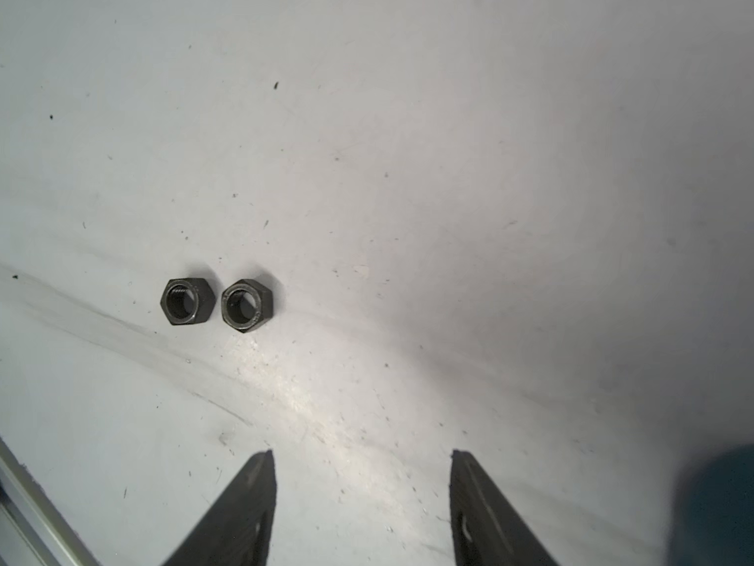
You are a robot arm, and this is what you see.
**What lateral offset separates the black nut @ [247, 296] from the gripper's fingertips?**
Left by 64 millimetres

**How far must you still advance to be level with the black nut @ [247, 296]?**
93 millimetres

